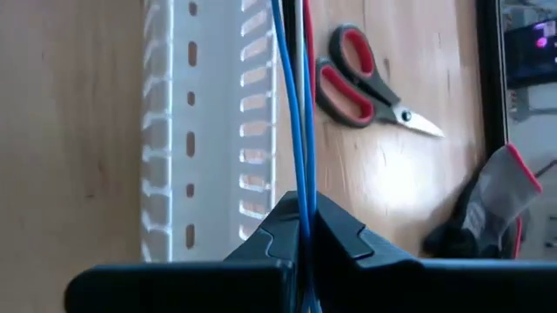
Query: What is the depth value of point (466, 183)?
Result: 0.340 m
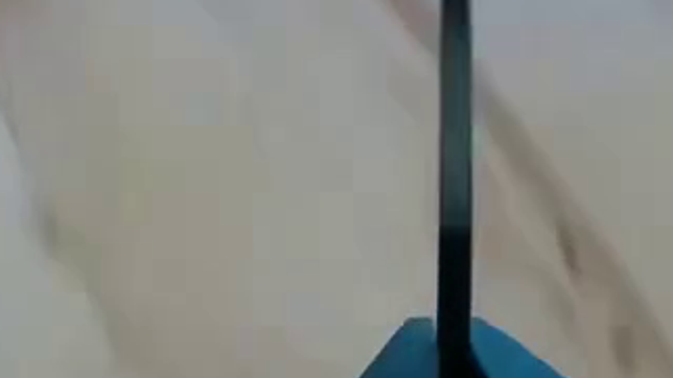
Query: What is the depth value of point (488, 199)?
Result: 0.136 m
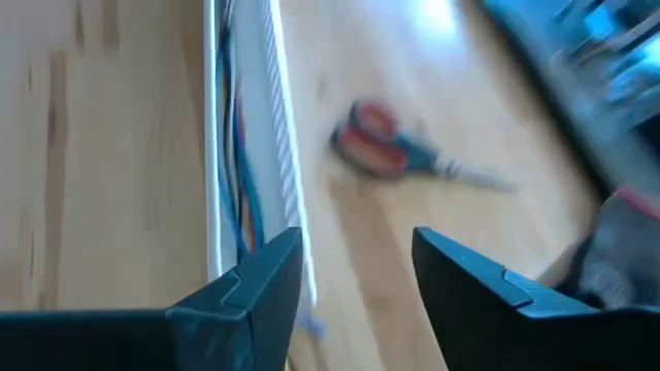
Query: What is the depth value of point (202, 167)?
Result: 0.228 m
